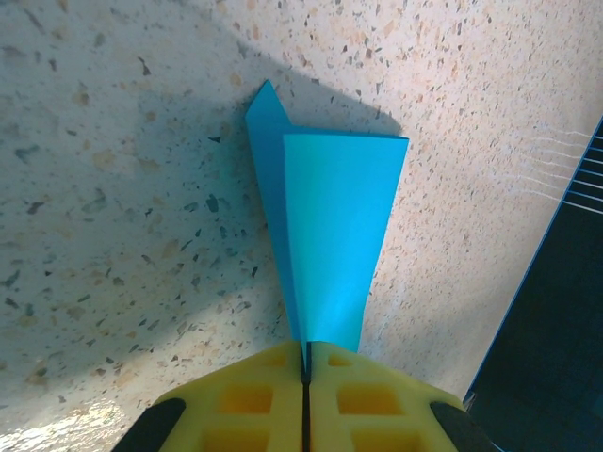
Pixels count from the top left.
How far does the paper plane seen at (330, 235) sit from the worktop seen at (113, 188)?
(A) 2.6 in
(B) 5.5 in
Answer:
(A) 2.6 in
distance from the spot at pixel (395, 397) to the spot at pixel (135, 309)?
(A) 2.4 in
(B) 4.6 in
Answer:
(A) 2.4 in
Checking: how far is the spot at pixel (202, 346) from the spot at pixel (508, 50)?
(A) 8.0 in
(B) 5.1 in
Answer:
(A) 8.0 in
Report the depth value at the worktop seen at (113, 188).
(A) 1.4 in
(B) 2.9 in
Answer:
(B) 2.9 in
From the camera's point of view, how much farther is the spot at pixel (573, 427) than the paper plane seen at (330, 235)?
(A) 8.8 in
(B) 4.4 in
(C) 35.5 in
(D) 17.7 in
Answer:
(D) 17.7 in
